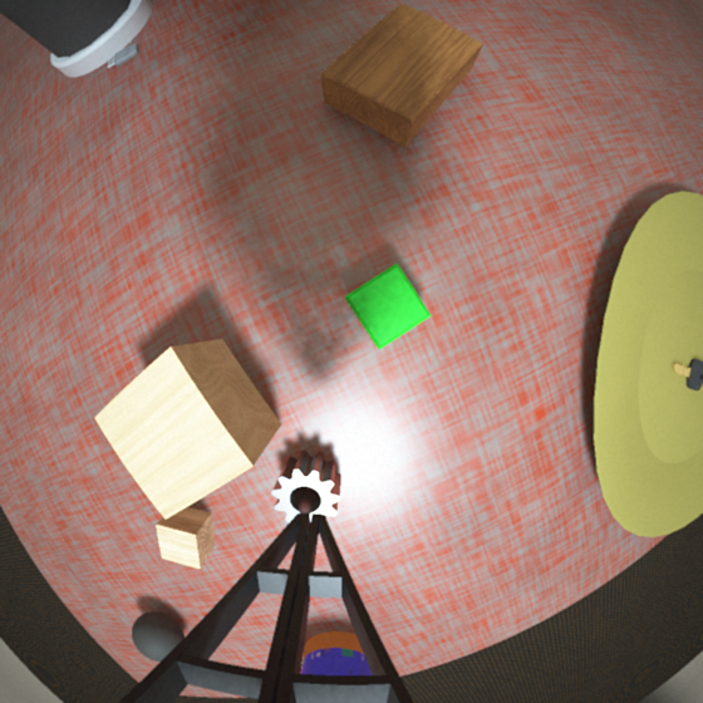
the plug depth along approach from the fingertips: 6.3 cm
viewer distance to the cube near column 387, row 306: 13.4 cm
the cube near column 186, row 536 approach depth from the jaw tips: 4.9 cm
